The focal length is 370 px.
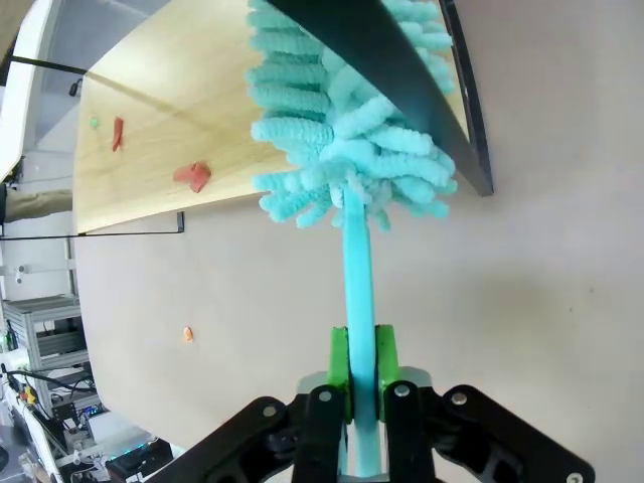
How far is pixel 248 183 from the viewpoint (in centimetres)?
21.7

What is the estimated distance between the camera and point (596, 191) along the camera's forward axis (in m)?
0.24

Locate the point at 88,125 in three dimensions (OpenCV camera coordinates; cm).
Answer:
(-25.8, -14.4, 34.7)

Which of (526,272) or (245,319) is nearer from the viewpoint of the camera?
(526,272)

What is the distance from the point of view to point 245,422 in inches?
3.77

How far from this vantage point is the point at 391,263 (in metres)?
0.34

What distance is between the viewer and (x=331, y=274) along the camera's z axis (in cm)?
37.3

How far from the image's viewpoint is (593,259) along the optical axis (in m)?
0.25

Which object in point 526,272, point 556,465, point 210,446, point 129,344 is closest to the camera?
point 556,465

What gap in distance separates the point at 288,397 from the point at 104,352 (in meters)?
0.47

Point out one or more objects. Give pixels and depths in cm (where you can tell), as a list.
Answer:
- shelf (171, 112): 26.0 cm
- duster (342, 131)

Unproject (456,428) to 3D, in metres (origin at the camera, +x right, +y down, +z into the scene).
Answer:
(0.042, 0.052, 0.093)

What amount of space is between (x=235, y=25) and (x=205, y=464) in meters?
0.26

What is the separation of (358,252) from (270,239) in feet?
0.96

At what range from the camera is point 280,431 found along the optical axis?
0.316ft

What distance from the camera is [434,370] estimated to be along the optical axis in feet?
1.06

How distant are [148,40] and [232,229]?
9.49 inches

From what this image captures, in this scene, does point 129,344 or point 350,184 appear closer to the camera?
point 350,184
